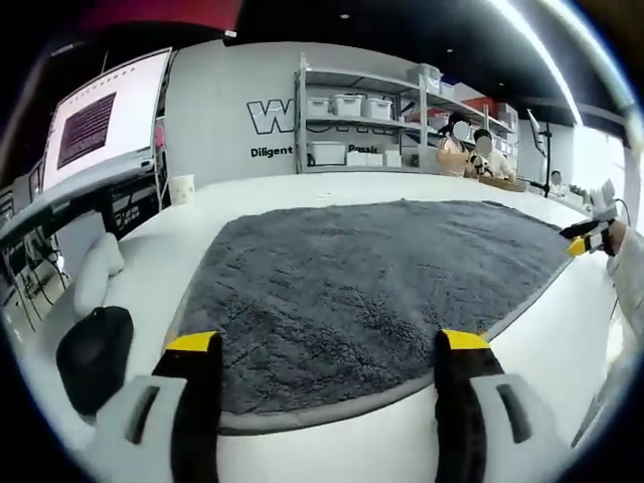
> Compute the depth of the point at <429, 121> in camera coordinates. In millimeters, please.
approximately 2708 millimeters
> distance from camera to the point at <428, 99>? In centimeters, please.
approximately 233.1 centimeters
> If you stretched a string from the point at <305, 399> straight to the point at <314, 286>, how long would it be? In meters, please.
approximately 0.097 meters
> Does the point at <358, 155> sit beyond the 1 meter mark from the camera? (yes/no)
yes
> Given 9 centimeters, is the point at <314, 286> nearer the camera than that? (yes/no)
no
